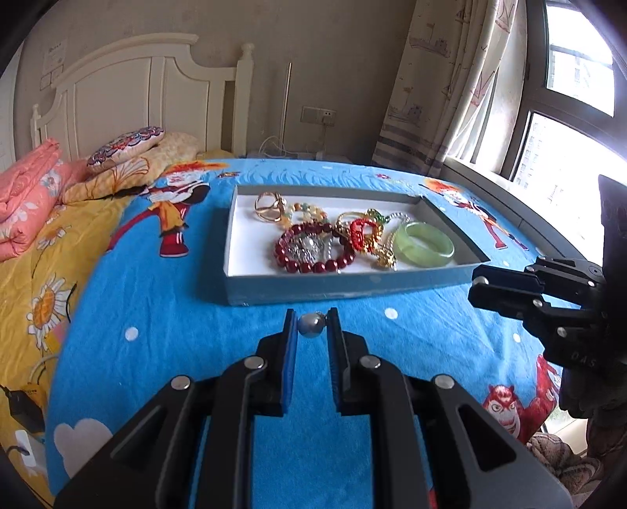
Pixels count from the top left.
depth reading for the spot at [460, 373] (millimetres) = 153
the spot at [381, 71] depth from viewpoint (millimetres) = 928
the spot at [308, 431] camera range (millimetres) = 116
